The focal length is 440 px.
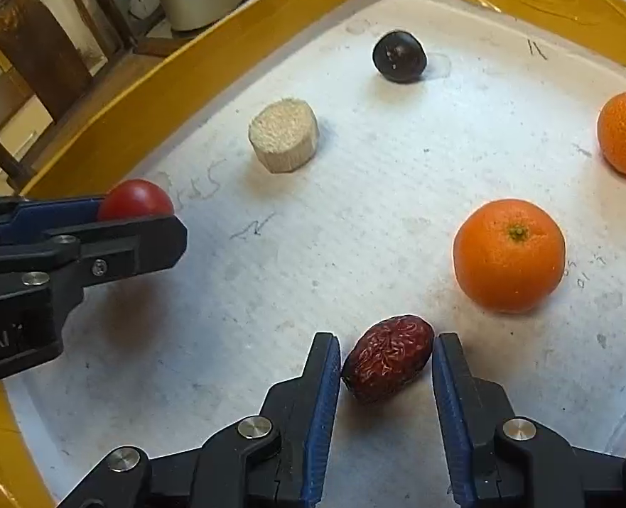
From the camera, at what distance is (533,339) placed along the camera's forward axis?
4.89 inches

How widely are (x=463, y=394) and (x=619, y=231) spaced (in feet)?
0.327

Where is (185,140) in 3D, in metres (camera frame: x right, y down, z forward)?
(-0.065, -0.055, 0.206)

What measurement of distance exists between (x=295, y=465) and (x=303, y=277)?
0.286ft

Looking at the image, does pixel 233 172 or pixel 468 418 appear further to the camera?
pixel 233 172

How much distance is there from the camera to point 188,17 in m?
1.623

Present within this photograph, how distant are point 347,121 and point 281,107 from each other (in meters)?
0.031

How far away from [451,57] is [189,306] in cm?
16.8

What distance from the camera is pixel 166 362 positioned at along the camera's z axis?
15.1cm

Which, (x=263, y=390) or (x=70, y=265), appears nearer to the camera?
(x=70, y=265)

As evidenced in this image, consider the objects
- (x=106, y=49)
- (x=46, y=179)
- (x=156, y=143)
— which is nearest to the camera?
(x=46, y=179)

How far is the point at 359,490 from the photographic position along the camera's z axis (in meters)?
0.116

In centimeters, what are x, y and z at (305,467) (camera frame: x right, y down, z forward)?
(-0.2, 3.9, 7.3)

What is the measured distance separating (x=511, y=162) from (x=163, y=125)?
15.7 cm

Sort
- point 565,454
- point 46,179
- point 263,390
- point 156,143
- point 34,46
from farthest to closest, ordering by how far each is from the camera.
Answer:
point 34,46 > point 156,143 > point 46,179 > point 263,390 > point 565,454

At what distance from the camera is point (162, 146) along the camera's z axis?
19.9 cm

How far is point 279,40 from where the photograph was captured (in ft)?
0.692

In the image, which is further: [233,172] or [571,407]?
[233,172]

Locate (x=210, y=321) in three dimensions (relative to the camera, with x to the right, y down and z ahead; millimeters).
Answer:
(-38, 24, 155)

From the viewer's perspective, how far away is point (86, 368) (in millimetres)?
157

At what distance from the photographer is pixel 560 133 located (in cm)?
15.9

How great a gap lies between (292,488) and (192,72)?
18.2 cm

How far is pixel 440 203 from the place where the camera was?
0.515 ft
